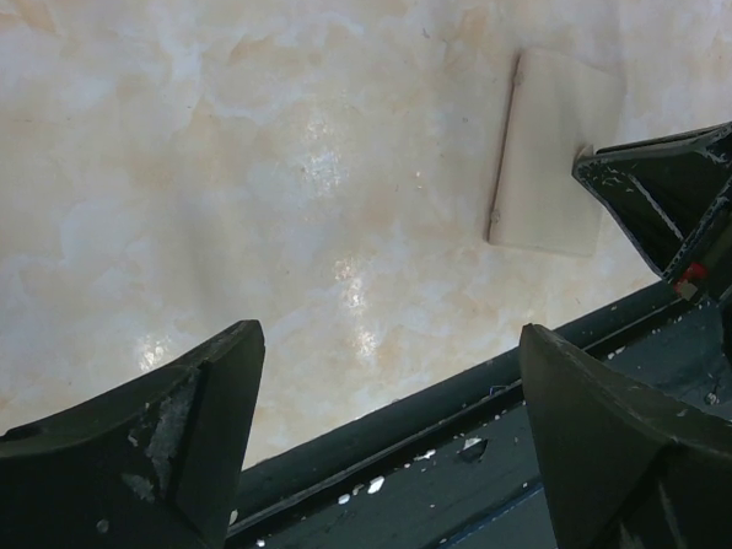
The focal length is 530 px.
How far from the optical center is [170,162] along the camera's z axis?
21.1 cm

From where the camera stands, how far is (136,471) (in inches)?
3.13

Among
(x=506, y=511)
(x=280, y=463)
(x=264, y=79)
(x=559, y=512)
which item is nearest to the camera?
(x=559, y=512)

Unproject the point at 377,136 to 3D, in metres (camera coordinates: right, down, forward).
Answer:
(0.006, -0.065, 0.250)

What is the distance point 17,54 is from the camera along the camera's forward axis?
7.26 inches

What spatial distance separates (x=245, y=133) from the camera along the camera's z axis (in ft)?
0.73

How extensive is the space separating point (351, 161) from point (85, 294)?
0.406 feet

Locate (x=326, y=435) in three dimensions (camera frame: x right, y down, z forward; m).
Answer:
(-0.020, 0.081, 0.268)

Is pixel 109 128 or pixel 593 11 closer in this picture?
pixel 109 128

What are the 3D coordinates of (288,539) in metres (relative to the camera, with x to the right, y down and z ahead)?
(-0.038, 0.130, 0.262)

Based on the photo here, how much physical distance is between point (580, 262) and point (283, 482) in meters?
0.21

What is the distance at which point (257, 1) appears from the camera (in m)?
0.22

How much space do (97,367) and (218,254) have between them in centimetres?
6.4

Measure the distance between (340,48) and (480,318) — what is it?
0.16 meters

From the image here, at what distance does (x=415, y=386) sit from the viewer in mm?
284

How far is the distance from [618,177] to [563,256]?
6.4cm

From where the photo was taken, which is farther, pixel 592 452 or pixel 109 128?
pixel 109 128

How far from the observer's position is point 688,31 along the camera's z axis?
13.25 inches

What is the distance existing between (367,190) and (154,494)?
0.19 metres

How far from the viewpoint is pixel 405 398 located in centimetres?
28.6

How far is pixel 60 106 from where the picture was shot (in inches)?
7.57

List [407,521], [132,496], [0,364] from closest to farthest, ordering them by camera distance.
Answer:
[132,496]
[0,364]
[407,521]

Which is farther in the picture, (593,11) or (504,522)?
(504,522)
